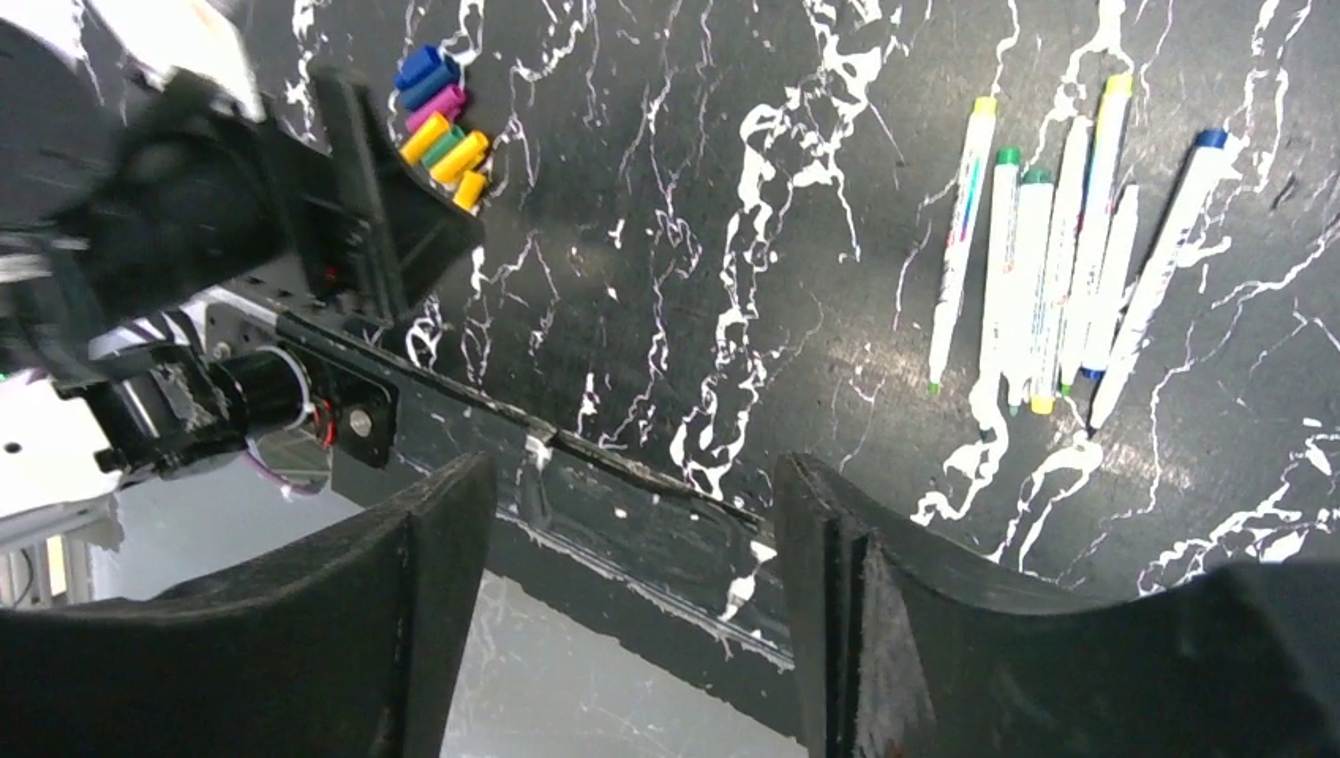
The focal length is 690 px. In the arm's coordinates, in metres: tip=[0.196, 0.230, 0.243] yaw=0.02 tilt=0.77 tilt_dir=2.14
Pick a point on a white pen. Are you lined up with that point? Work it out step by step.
White pen: at (1208, 166)
Spot straight below the gripper: (845, 324)
Gap right in the image ≈ 0.141 m
Gap up in the image ≈ 0.074 m
Image right, in the arm's axes = (cos(yaw), sin(yaw)) = (cos(0.02), sin(0.02)) = (1.000, 0.020)
Image up, in the arm's axes = (-sin(yaw), cos(yaw)) = (-0.020, 1.000)
Move = gap right × image right + gap up × image up = 0.141 × (1.000, 0.020) + 0.074 × (-0.020, 1.000) = (0.140, 0.077) m
Goal = tip + move = (0.196, 0.230) + (0.140, 0.077) = (0.336, 0.307) m
Length of the move = √(0.140² + 0.077²) = 0.160 m
Lined up (within 0.02 m)? 0.160 ≥ 0.02, so no
